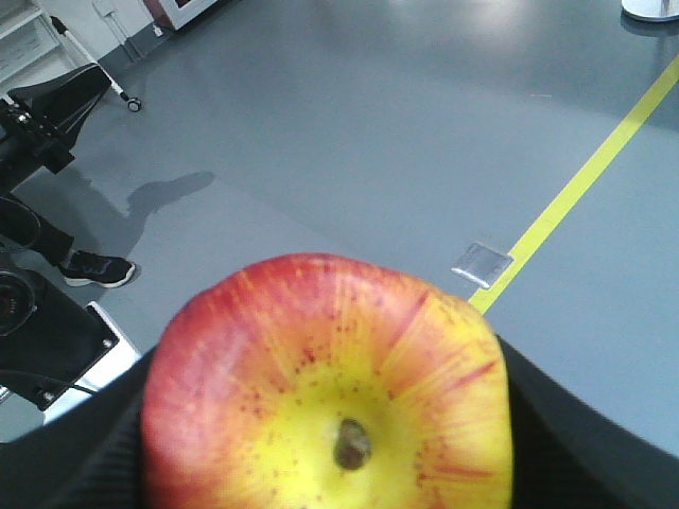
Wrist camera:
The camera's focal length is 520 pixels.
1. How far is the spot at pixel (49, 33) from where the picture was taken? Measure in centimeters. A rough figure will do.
275
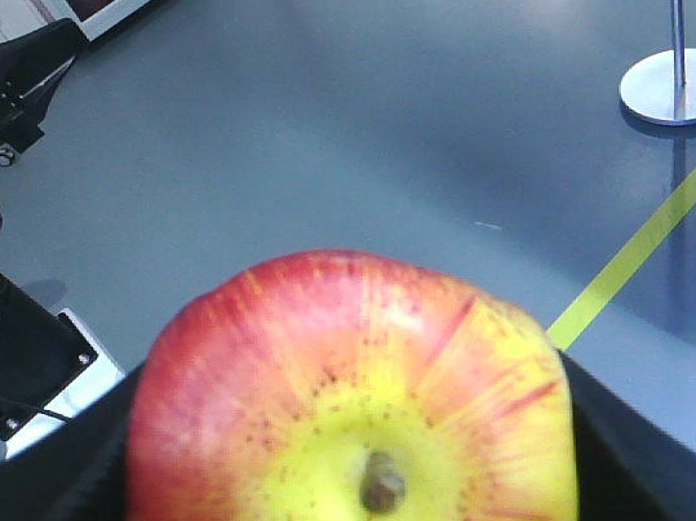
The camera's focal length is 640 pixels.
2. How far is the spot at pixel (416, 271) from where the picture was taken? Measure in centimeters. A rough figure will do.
10
